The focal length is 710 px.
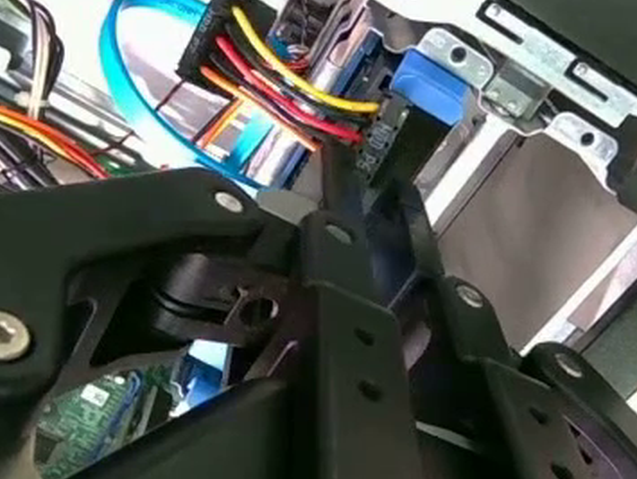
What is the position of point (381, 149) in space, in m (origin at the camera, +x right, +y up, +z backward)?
(0.015, 0.021, -0.170)

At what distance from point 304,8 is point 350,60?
13.2 cm

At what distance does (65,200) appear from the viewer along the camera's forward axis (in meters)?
0.094

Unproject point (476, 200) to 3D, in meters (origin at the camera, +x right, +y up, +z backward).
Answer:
(0.072, 0.018, -0.325)

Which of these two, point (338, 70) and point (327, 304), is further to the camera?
point (338, 70)

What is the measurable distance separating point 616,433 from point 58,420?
1.174 feet

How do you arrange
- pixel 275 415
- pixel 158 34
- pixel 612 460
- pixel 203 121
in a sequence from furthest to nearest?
pixel 203 121, pixel 158 34, pixel 612 460, pixel 275 415

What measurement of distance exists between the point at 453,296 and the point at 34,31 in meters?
0.207

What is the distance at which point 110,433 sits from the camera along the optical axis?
15.79 inches

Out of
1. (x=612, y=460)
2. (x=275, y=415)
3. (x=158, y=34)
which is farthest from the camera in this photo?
(x=158, y=34)

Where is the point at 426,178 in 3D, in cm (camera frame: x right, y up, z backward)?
(2.6, 1.5, -17.4)

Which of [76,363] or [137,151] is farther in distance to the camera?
[137,151]

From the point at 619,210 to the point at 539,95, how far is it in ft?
0.134

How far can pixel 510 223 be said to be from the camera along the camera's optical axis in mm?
279

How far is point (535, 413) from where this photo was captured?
0.096 metres

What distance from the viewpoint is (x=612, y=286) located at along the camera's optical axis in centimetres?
16.7

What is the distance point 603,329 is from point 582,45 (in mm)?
68

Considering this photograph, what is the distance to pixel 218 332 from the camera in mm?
117

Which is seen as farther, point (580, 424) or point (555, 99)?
point (555, 99)

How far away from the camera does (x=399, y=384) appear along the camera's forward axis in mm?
87

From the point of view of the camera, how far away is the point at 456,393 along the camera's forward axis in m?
0.105

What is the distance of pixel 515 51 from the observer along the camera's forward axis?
0.471ft
